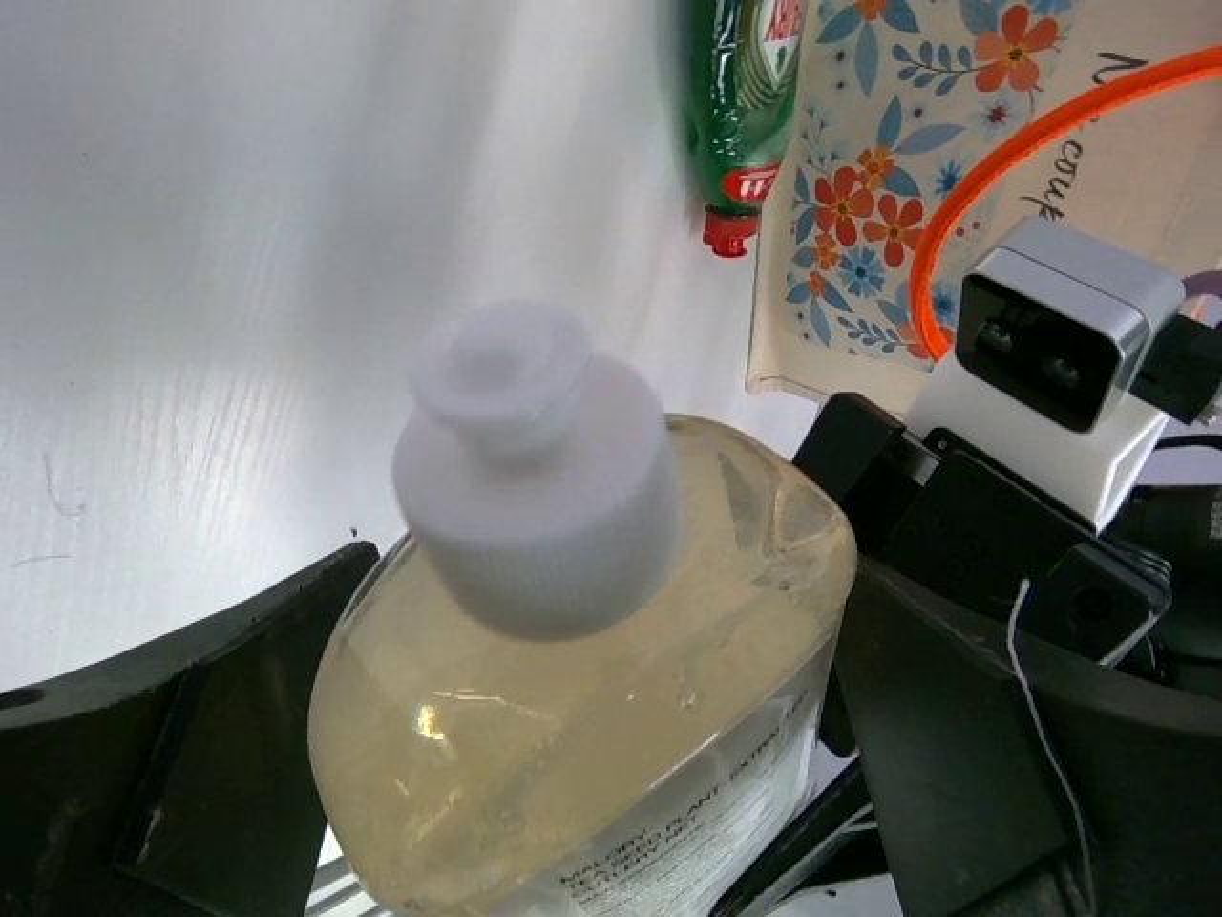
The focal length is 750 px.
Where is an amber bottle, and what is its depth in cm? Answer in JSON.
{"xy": [575, 726], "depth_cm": 11.0}
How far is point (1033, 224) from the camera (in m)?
0.17
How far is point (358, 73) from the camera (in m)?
0.24
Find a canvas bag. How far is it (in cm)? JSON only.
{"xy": [898, 191], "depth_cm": 43.3}
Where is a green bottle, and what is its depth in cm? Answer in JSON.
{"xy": [736, 98], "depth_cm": 36.0}
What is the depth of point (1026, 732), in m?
0.08
